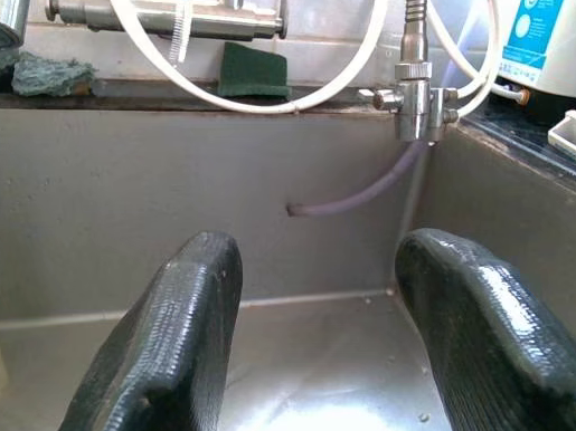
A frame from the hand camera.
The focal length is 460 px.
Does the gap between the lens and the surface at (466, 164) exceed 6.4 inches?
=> Yes
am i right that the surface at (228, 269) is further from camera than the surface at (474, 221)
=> No
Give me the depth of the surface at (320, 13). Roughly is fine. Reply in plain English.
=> Seen from the camera, the surface at (320, 13) lies at a depth of 16 inches.
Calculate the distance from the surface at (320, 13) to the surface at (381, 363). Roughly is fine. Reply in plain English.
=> Between the surface at (320, 13) and the surface at (381, 363), the distance is 13 inches.
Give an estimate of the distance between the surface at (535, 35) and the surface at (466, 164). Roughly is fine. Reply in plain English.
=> The distance from the surface at (535, 35) to the surface at (466, 164) is 5 inches.
